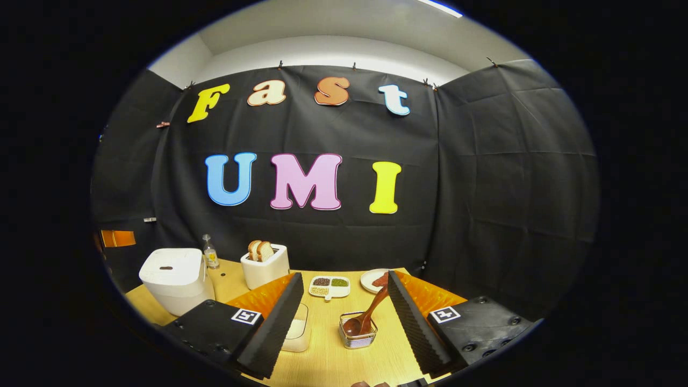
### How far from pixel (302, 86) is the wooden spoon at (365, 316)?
About 47.5 inches

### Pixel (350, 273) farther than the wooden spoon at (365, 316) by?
About 16.3 inches

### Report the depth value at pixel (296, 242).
About 32.8 inches

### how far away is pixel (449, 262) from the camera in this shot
About 32.3 inches

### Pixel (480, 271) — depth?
About 23.7 inches

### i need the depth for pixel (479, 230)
About 26.8 inches

